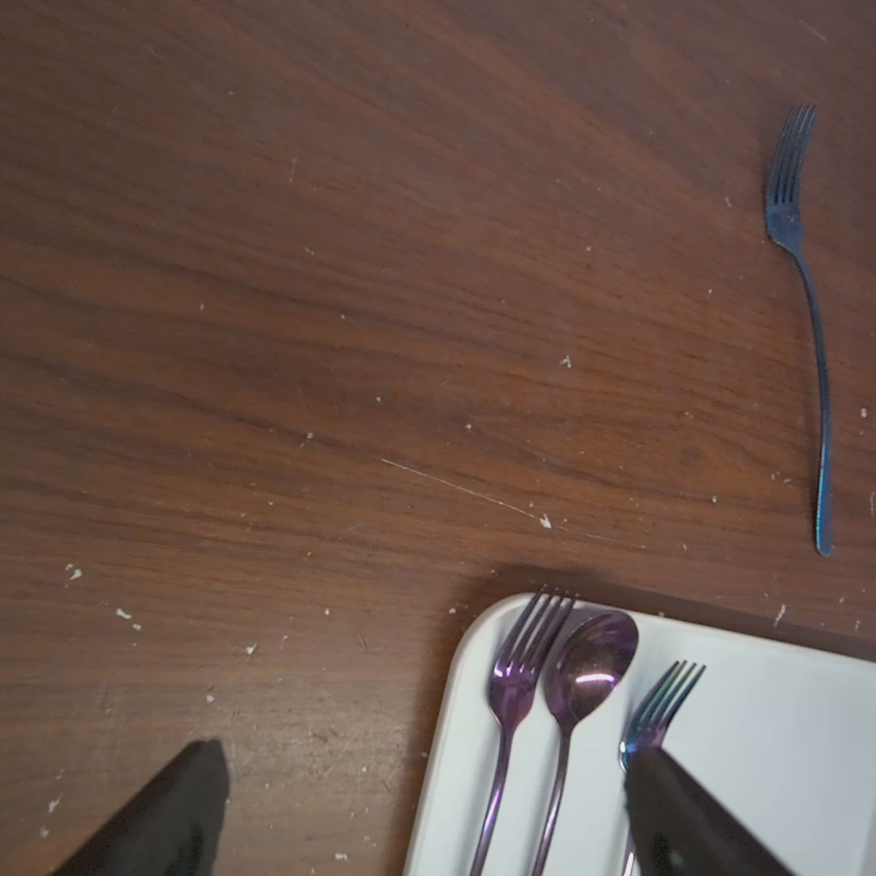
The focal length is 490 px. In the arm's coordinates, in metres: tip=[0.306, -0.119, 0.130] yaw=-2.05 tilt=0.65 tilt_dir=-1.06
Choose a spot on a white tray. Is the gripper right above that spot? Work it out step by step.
White tray: at (797, 725)
Going straight down, the gripper lands at: (315, 615)
Gap right in the picture ≈ 0.286 m
Gap up in the picture ≈ -0.084 m
Picture right, in the arm's axes = (cos(yaw), sin(yaw)) = (cos(-2.05), sin(-2.05)) = (-0.461, -0.887)
Picture up, in the arm's axes = (-sin(yaw), cos(yaw)) = (0.887, -0.461)
Move = gap right · picture right + gap up · picture up = 0.286 · (-0.461, -0.887) + (-0.084) · (0.887, -0.461) = (-0.206, -0.215) m
New position = tip + move = (0.306, -0.119) + (-0.206, -0.215) = (0.100, -0.334) m
Distance to move = √((-0.206)² + (-0.215)²) = 0.298 m
Lined up (within 0.02 m)? 0.298 ≥ 0.02, so no
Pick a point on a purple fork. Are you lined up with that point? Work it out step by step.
Purple fork: at (530, 640)
Going straight down, the gripper lands at: (315, 615)
Gap right in the picture ≈ 0.092 m
Gap up in the picture ≈ -0.015 m
Picture right, in the arm's axes = (cos(yaw), sin(yaw)) = (cos(-2.05), sin(-2.05)) = (-0.461, -0.887)
Picture up, in the arm's axes = (-sin(yaw), cos(yaw)) = (0.887, -0.461)
Move = gap right · picture right + gap up · picture up = 0.092 · (-0.461, -0.887) + (-0.015) · (0.887, -0.461) = (-0.056, -0.075) m
New position = tip + move = (0.306, -0.119) + (-0.056, -0.075) = (0.250, -0.194) m
Distance to move = √((-0.056)² + (-0.075)²) = 0.094 m
Lined up (within 0.02 m)? 0.094 ≥ 0.02, so no
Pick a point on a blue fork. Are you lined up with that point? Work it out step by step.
Blue fork: at (782, 184)
Going straight down, the gripper lands at: (315, 615)
Gap right in the picture ≈ 0.267 m
Gap up in the picture ≈ 0.217 m
Picture right, in the arm's axes = (cos(yaw), sin(yaw)) = (cos(-2.05), sin(-2.05)) = (-0.461, -0.887)
Picture up, in the arm's axes = (-sin(yaw), cos(yaw)) = (0.887, -0.461)
Move = gap right · picture right + gap up · picture up = 0.267 · (-0.461, -0.887) + 0.217 · (0.887, -0.461) = (0.069, -0.337) m
New position = tip + move = (0.306, -0.119) + (0.069, -0.337) = (0.375, -0.456) m
Distance to move = √(0.069² + (-0.337)²) = 0.344 m
Lined up (within 0.02 m)? 0.344 ≥ 0.02, so no
